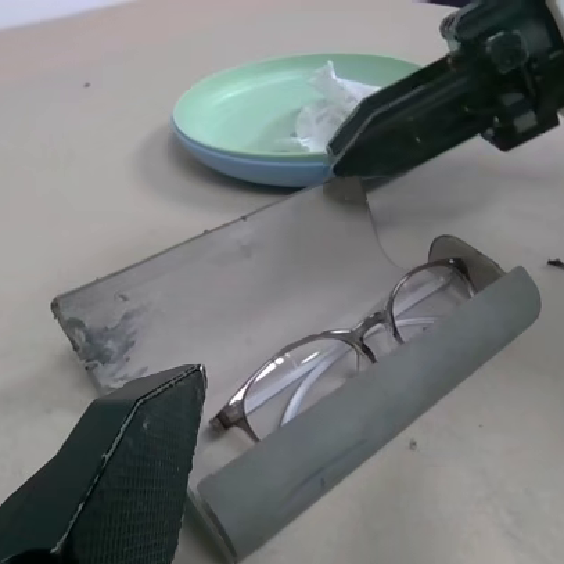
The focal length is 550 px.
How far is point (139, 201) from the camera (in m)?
0.31
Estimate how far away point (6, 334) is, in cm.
22.7
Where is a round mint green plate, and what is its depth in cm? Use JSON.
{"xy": [239, 111], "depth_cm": 37.8}
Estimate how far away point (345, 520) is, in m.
0.17
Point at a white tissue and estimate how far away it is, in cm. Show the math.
Pixel: (319, 121)
Edges: (290, 145), (347, 79)
Apparent size = √((347 − 290)² + (145 − 79)²) = 87 px
Real size ≈ 5.0 cm
Distance = focal length × real size ÷ apparent size = 550 × 5.0 ÷ 87 = 31.6 cm
